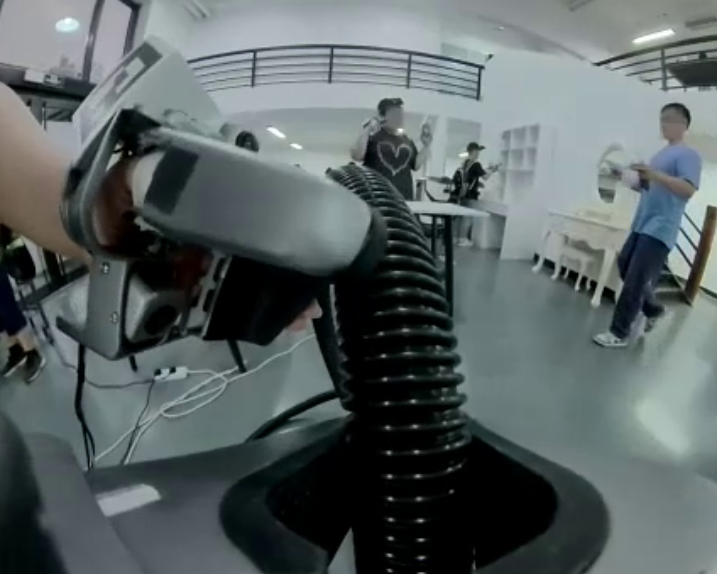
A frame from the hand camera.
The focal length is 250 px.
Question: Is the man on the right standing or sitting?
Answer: He is upright on his feet.

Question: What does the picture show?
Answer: A wide-angle view of a bright white room with a grey floor, with a grey device and a black ribbed tube up close and several people and white furniture behind.

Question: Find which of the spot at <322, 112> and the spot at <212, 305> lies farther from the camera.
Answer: the spot at <322, 112>

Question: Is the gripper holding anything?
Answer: No gripper jaws can be clearly made out, so I can't see it holding anything.

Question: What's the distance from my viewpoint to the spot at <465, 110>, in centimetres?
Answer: 429 centimetres

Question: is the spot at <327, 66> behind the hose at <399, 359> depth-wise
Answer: yes

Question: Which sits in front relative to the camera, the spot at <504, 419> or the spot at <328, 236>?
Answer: the spot at <328, 236>

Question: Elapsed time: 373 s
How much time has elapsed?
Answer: 373 seconds have elapsed.

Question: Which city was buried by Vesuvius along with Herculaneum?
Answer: Pompeii

